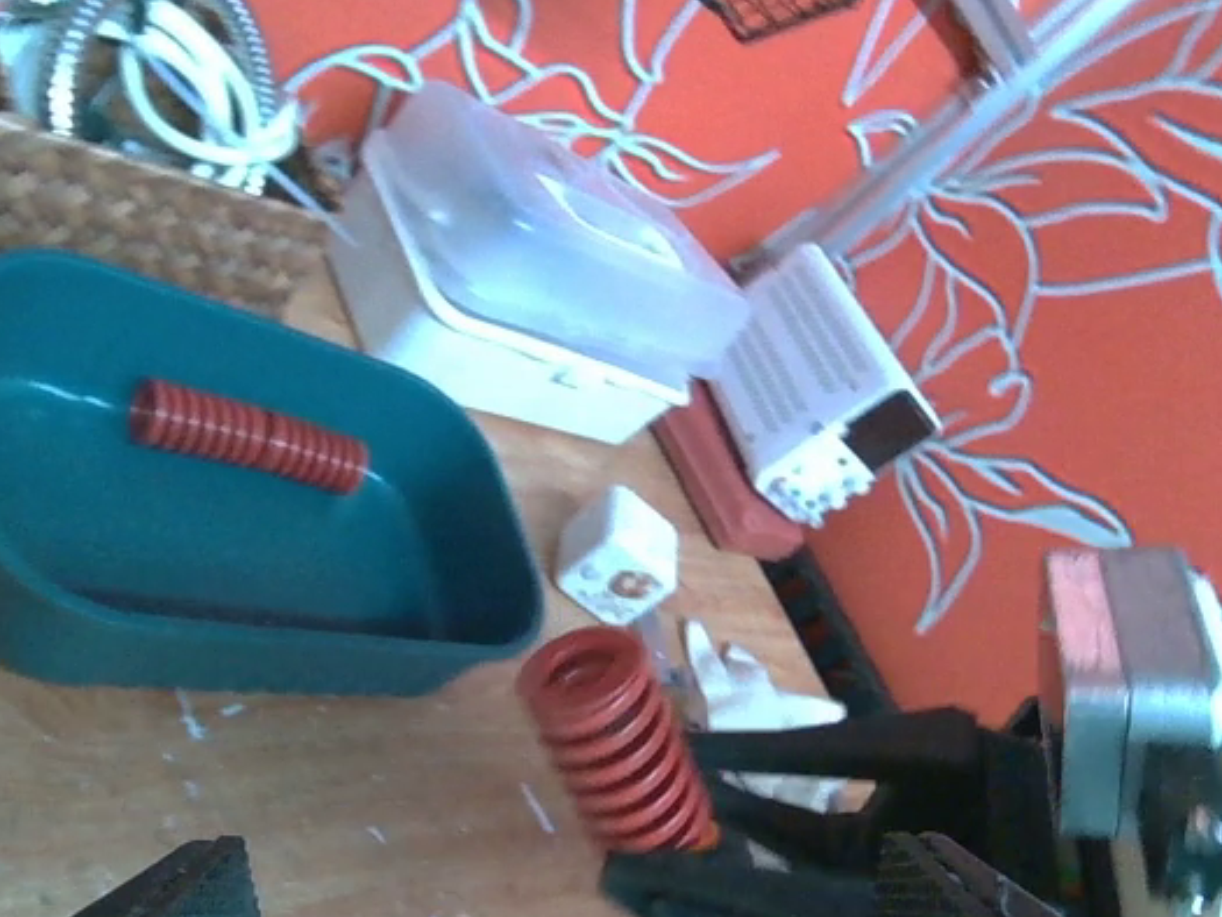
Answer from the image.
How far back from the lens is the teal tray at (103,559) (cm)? 34.9 cm.
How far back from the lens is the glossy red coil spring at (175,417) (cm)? 38.6 cm.
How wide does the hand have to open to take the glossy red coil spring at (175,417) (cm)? 2.8 cm.
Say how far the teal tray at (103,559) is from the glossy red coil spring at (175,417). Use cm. 7.2 cm.
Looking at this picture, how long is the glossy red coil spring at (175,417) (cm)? 10.9 cm.
